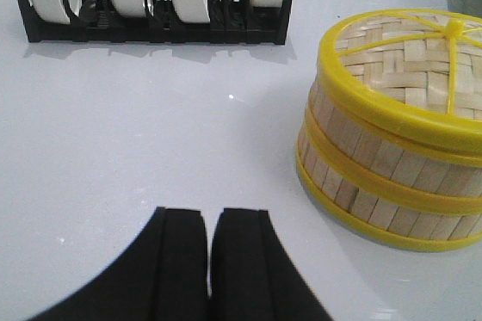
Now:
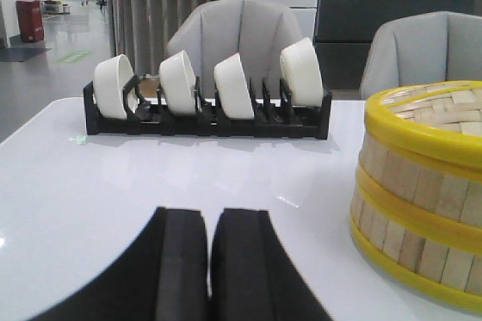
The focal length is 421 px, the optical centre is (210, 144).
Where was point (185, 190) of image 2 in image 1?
[139, 117]
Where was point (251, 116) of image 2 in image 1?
[207, 20]
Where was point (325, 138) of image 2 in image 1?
[283, 42]
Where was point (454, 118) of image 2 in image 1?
[400, 82]
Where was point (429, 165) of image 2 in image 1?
[369, 129]
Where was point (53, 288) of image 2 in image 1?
[16, 241]
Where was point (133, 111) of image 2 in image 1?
[77, 13]
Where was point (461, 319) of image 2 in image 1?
[381, 253]
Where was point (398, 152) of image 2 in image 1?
[344, 111]
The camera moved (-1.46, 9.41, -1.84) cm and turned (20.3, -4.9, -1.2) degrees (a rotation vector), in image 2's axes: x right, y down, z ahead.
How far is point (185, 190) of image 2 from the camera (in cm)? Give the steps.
In image 1: (139, 117)
Lens distortion: small
With the camera's turn undone = (139, 117) rotated by (-20.3, 4.9, 1.2) degrees = (173, 268)
Parallax in y = 268 - 190 = 78 px
Pixels from centre = 268 - 144 = 124 px
Depth = (focal length * move down - pixels from centre * move ahead) / parallax = (421 * 9.41 - 124 * (-1.84)) / 78 = (3961.61 - (-228.16)) / 78 = 4189.77 / 78 = 53.7 cm
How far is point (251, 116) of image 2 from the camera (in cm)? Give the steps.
In image 1: (207, 20)
Lens distortion: small
With the camera's turn undone = (207, 20) rotated by (-20.3, 4.9, 1.2) degrees = (244, 173)
Parallax in y = 173 - 116 = 57 px
Pixels from centre = 173 - 144 = 29 px
Depth = (focal length * move down - pixels from centre * move ahead) / parallax = (421 * 9.41 - 29 * (-1.84)) / 57 = (3961.61 - (-53.36)) / 57 = 4014.97 / 57 = 70.4 cm
